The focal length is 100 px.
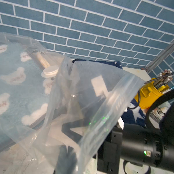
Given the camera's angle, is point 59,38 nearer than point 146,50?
Yes

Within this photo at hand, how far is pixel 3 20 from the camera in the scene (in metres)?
0.38

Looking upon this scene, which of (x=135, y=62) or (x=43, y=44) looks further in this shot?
(x=135, y=62)

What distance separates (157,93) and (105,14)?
0.39 meters

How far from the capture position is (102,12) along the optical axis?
0.48 m

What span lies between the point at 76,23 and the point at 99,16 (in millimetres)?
109

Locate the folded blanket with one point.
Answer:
(2,84)

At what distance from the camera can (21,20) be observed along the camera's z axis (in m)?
0.40

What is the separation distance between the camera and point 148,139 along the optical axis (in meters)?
0.15

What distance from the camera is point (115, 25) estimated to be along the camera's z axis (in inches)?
21.17

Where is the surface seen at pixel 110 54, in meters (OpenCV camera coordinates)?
(0.137, -0.184, 0.663)

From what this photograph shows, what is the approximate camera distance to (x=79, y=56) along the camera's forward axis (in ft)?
2.01

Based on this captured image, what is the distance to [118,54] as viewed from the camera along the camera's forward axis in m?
0.68

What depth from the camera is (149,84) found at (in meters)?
0.48

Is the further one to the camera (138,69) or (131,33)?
(138,69)

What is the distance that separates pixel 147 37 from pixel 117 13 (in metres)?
0.24

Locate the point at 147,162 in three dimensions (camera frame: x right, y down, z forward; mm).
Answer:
(80, 97, 147)

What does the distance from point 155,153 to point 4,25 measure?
624 millimetres
